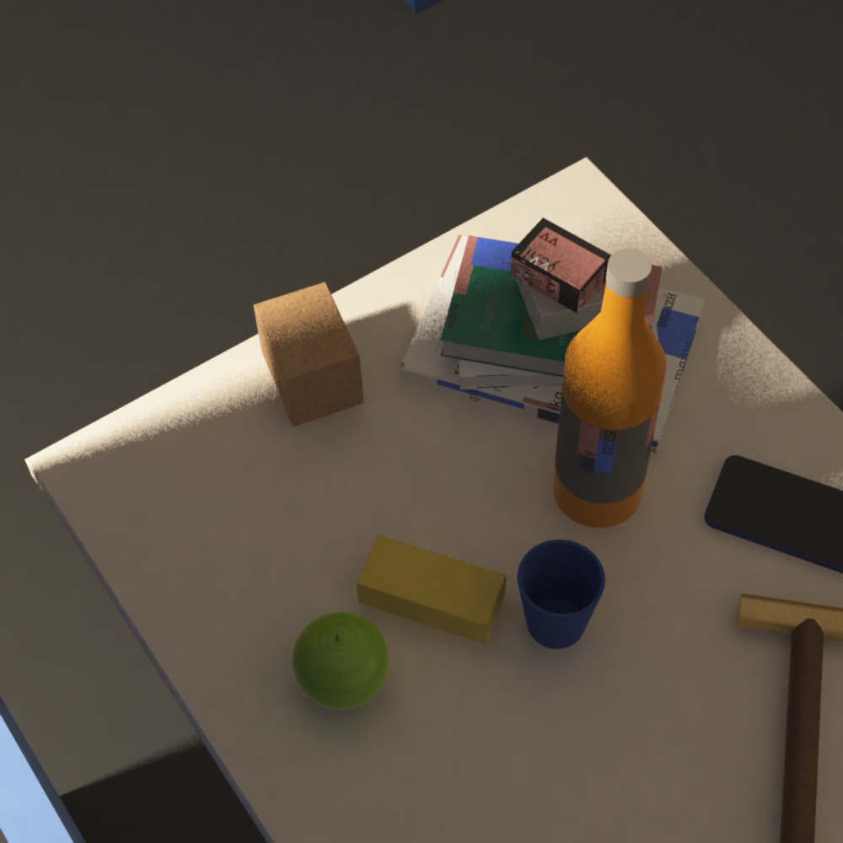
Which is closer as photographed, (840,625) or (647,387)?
(647,387)

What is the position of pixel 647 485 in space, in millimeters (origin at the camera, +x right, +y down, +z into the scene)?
(192, 54, 1358)

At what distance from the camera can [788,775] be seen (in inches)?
46.99

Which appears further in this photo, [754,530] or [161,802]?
[161,802]

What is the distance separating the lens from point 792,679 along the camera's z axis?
48.68 inches

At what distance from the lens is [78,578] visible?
6.804 ft

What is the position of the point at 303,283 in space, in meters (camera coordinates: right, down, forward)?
(-0.173, -0.201, 2.334)

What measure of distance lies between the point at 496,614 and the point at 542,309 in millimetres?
259

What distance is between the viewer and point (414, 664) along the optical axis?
4.168 ft

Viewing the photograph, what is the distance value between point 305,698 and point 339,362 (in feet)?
0.928

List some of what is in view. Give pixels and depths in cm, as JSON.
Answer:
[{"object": "cup", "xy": [559, 591], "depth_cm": 129.0}]

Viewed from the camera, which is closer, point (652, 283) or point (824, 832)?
point (824, 832)

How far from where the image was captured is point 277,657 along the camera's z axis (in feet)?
4.186

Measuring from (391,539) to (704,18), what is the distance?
1.604 meters

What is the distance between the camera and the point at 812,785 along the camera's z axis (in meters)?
1.186

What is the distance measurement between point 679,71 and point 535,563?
1.505m

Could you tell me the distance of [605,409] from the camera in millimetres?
1189

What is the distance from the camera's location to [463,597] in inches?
49.76
